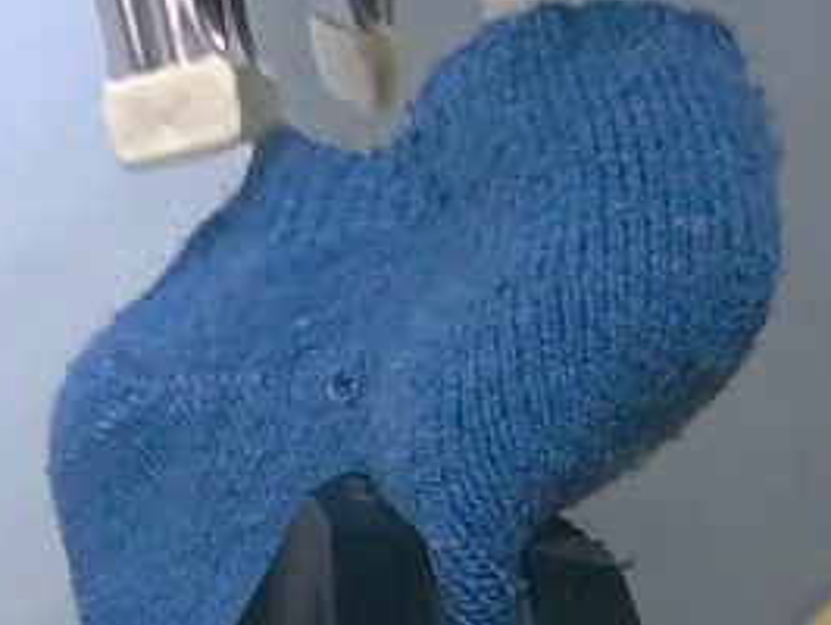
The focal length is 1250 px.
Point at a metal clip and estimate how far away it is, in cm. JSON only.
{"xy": [185, 82], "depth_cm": 15.0}
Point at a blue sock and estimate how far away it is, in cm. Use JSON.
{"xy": [479, 310], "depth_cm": 9.1}
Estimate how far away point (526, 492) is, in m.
0.084
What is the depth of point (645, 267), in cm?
8.5
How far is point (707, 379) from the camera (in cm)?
8.7
